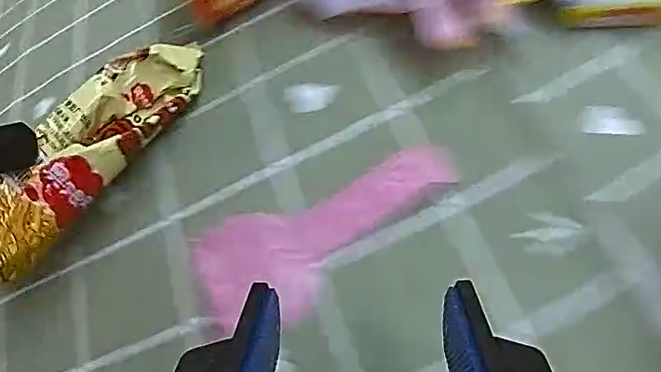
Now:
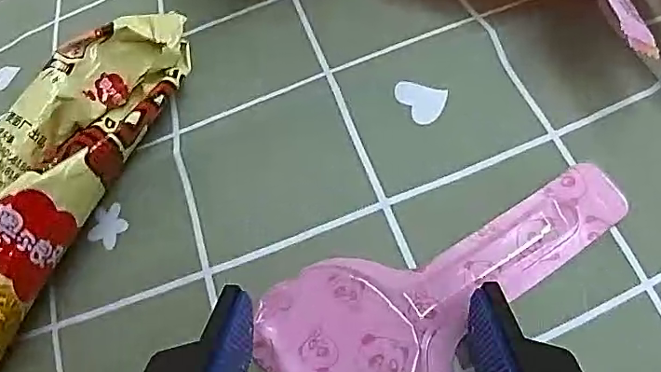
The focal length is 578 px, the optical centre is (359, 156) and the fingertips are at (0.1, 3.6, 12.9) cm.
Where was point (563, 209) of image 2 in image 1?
[401, 166]
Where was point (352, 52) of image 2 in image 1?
[264, 69]
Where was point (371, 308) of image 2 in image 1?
[266, 245]
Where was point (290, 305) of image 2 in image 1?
[216, 247]
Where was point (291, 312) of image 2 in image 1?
[216, 249]
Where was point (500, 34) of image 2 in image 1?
[378, 39]
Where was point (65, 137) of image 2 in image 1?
[104, 124]
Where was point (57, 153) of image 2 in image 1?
[97, 134]
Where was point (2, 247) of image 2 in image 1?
[51, 190]
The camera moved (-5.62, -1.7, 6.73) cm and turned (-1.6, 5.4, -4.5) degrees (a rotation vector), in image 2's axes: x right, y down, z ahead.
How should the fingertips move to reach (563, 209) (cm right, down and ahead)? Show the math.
Match in image 1: (401, 166)
Lens distortion: small
Corrected for the turn = (401, 166) rotated by (1.6, -5.4, 4.5) degrees = (346, 151)
Disparity in x = 346 - 563 = -217 px
Pixels from centre = 346 - 359 = -13 px
Depth = (focal length * move right - pixels from centre * move ahead) / disparity = (578 * (-5.62) - (-13) * 6.73) / (-217) = (-3248.36 - (-87.49)) / (-217) = -3160.87 / (-217) = 14.6 cm
Right of the camera ~ 5.4 cm
Down from the camera ~ 1.4 cm
From the fingertips = (right, down, depth) - fingertips = (5.4, 1.4, 14.6) - (0.1, 3.6, 12.9) = (5.3, -2.2, 1.7) cm
Is that point where the fingertips would close? no
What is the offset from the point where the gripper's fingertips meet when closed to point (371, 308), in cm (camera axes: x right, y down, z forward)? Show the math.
Match in image 1: (266, 245)
Lens distortion: small
Corrected for the turn = (266, 245) rotated by (1.6, -5.4, 4.5) degrees = (203, 220)
Disparity in x = 203 - 371 = -168 px
Pixels from centre = 203 - 359 = -156 px
Depth = (focal length * move right - pixels from centre * move ahead) / disparity = (578 * (-5.62) - (-156) * 6.73) / (-168) = (-3248.36 - (-1049.88)) / (-168) = -2198.48 / (-168) = 13.1 cm
Right of the camera = (x - centre x) * depth / focal length = (371 - 359) * 13.1 / 578 = 0.3 cm
Down from the camera = (y - centre y) * depth / focal length = (308 - 156) * 13.1 / 578 = 3.4 cm
From the fingertips = (right, down, depth) - fingertips = (0.3, 3.4, 13.1) - (0.1, 3.6, 12.9) = (0.2, -0.2, 0.2) cm
Is that point where the fingertips would close? yes
